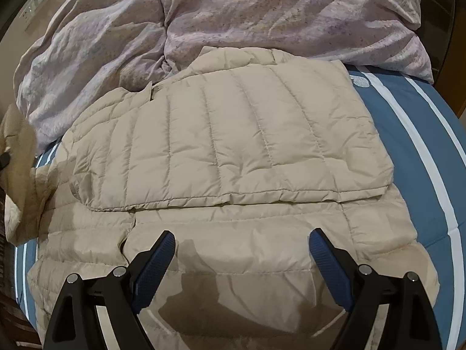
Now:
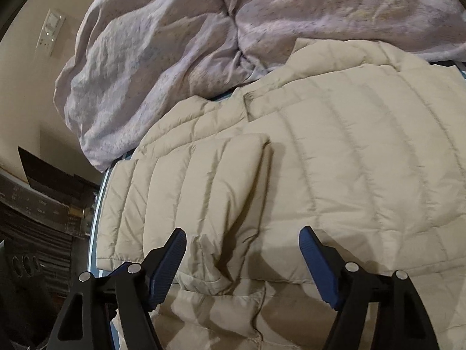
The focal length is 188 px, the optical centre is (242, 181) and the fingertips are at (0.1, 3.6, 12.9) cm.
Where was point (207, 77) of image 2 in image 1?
[133, 73]
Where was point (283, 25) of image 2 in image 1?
[197, 36]
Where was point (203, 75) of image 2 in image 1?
[131, 71]
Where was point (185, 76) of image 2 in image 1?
[118, 71]
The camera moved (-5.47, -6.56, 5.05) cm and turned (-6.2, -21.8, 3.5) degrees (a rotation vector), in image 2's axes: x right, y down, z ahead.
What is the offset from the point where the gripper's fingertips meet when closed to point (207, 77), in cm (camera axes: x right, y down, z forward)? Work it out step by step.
Same point in image 1: (133, 73)
Lens distortion: too large to triangulate
Depth by eye ≈ 26.0 cm
Right of the camera ≈ -5.4 cm
Down from the camera ≈ -16.3 cm
Offset = (right, down, depth) - fingertips = (-5.4, -16.3, 26.0) - (0.1, 3.6, 12.9) = (-5.5, -19.9, 13.1) cm
Would closing now pinch that exact spot? no
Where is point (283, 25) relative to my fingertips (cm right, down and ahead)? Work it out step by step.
Same point in image 1: (197, 36)
Lens distortion: too large to triangulate
Depth by eye ≈ 18.0 cm
Right of the camera ≈ 5.4 cm
Down from the camera ≈ -20.5 cm
Offset = (right, down, depth) - fingertips = (5.4, -20.5, 18.0) - (0.1, 3.6, 12.9) = (5.3, -24.1, 5.1) cm
Would closing now pinch that exact spot? no
